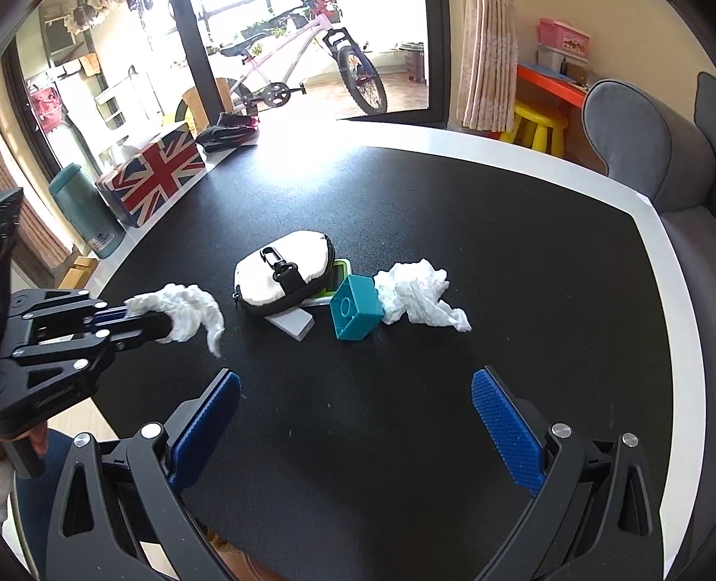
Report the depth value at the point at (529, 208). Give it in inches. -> 10.2 in
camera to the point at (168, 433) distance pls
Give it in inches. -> 2.5 in
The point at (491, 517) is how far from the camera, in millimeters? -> 113 mm
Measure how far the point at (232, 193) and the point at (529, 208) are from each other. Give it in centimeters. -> 36.2 cm
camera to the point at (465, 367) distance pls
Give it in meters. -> 0.174 m
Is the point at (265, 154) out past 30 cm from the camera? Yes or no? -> yes
